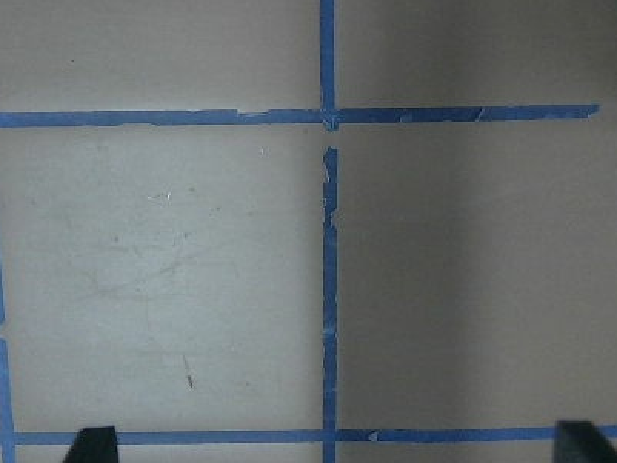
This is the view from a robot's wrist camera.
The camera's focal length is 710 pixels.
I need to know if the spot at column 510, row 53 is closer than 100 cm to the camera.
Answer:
yes
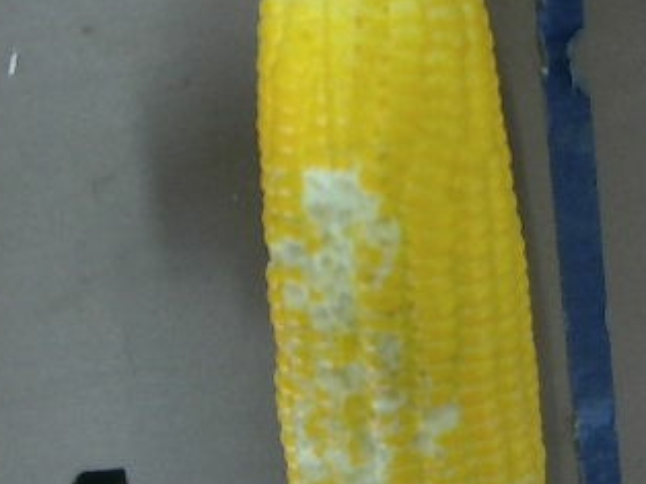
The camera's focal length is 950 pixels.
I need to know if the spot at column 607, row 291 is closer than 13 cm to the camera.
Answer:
no
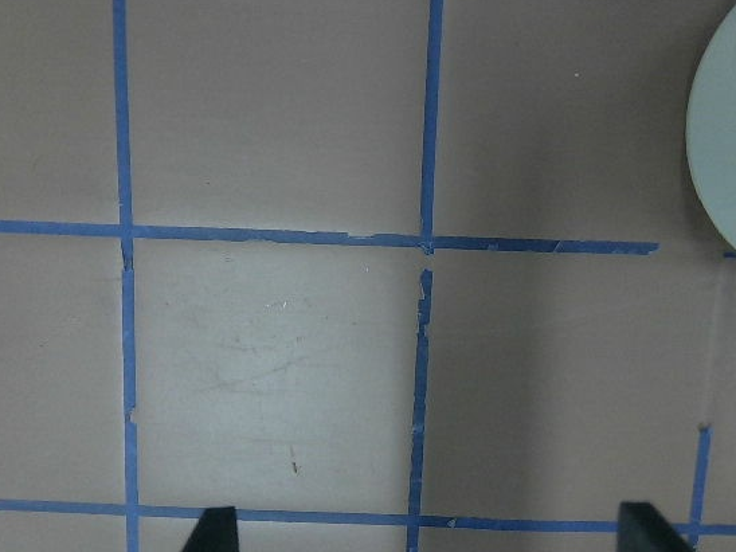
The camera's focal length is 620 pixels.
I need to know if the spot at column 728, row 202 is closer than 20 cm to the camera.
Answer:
no
